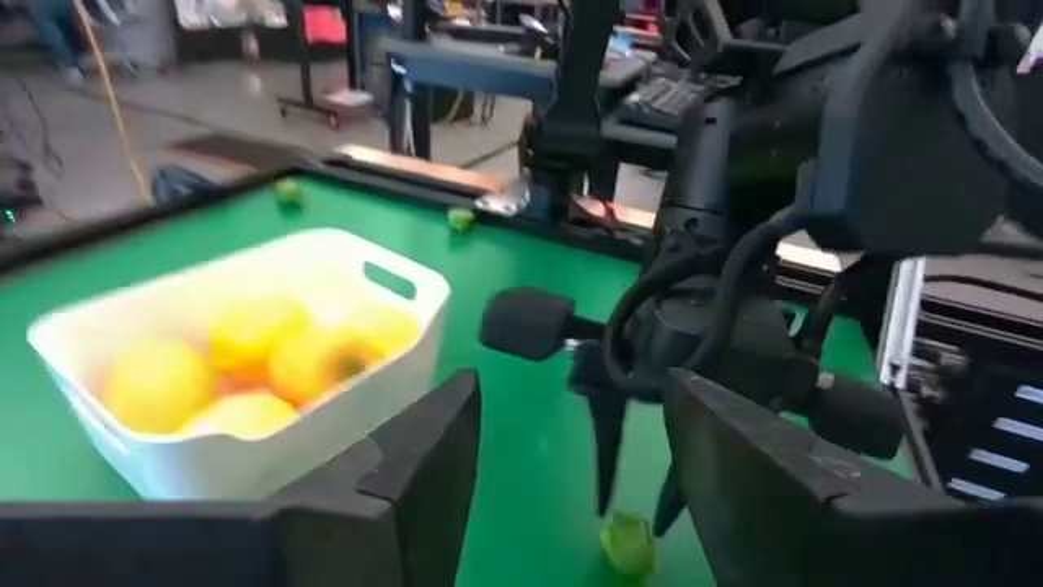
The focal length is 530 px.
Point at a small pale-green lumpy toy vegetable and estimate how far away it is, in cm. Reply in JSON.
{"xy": [628, 540], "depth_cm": 26.5}
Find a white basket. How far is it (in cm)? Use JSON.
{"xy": [305, 266], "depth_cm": 43.5}
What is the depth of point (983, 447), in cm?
53.1
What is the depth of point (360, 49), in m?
4.411
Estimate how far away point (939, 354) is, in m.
0.525
